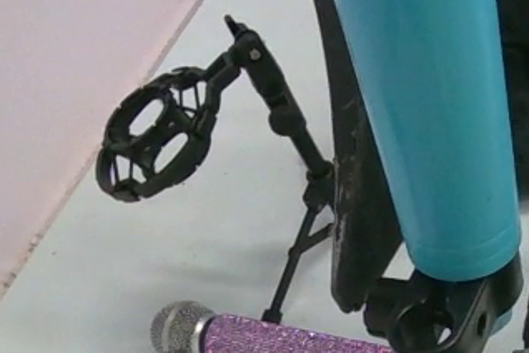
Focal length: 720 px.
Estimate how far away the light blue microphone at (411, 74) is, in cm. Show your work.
Physical size ≈ 3.2 cm
Endpoints: (358, 81), (503, 63)
Size in the image = √((503 − 358)² + (81 − 63)²) = 146 px
Distance = focal length × physical size ÷ size in the image = 720 × 3.2 ÷ 146 = 15.8 cm
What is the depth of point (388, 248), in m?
0.238
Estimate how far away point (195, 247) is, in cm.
64.2
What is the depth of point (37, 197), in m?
0.751
